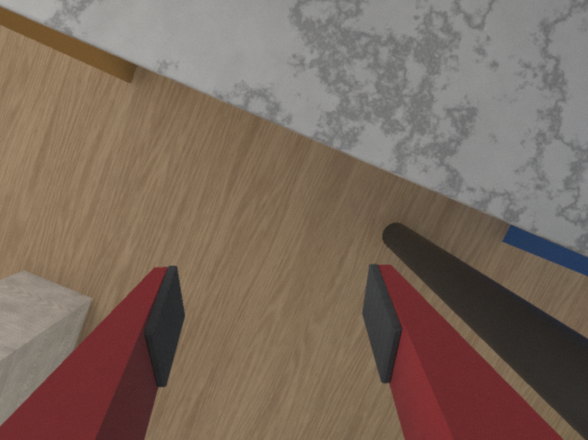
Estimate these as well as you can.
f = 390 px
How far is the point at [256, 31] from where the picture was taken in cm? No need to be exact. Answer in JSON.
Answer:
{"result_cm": 34}
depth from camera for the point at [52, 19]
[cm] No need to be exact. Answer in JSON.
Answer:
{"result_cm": 34}
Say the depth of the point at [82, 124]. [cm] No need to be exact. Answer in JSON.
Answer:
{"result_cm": 125}
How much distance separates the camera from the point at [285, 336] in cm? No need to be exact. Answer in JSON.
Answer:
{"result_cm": 135}
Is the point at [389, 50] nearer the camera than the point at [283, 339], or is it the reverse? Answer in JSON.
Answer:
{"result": "point at [389, 50]"}
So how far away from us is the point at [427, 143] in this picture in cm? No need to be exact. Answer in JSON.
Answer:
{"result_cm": 35}
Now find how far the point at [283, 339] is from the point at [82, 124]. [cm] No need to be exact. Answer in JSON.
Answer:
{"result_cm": 98}
